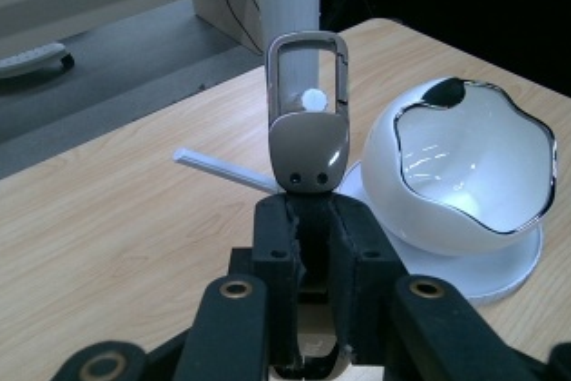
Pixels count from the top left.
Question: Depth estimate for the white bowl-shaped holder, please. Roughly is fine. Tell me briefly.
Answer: Roughly 332 mm.

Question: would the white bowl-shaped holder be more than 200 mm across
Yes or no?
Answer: No.

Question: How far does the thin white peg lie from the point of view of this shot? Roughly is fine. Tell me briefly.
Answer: It's roughly 183 mm from the lens.

